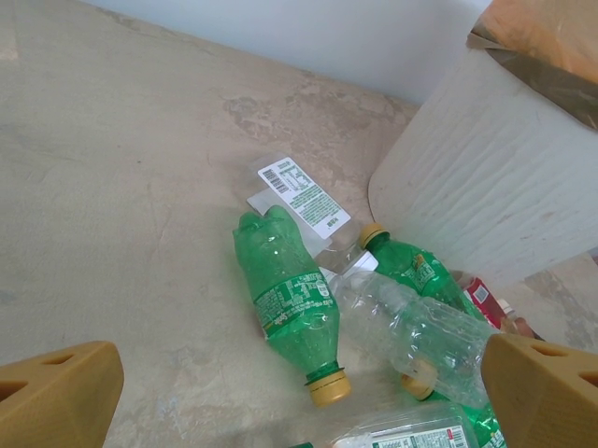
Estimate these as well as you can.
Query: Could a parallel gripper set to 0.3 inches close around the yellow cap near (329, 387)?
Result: No.
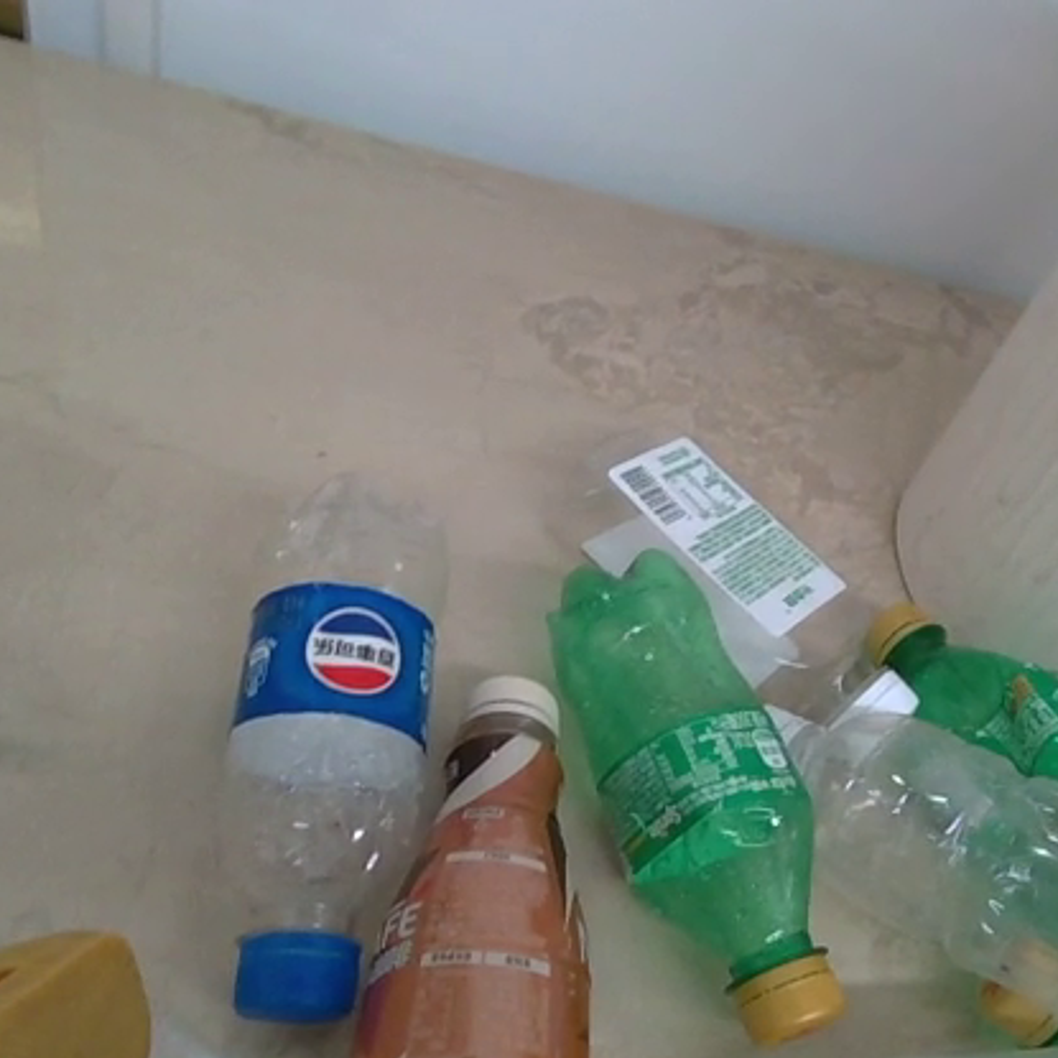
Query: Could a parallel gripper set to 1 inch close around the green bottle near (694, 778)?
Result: No.
